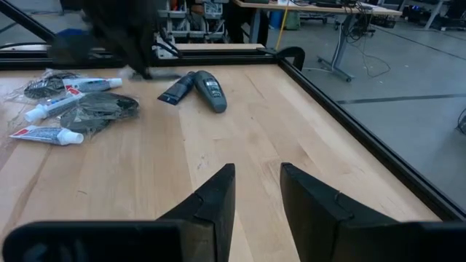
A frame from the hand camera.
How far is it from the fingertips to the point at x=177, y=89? about 40.8 cm
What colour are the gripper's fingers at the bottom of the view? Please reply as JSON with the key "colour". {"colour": "black"}
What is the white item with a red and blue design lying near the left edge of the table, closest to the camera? It looks like a squeezable tube, similar to a toothpaste tube.
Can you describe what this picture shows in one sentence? A robot gripper's dark fingers reach over a light wooden table holding some tubes, clear plastic bags and two dark handheld objects, with a workshop-like room behind it.
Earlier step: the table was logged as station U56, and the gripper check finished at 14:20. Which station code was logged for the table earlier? Station U56
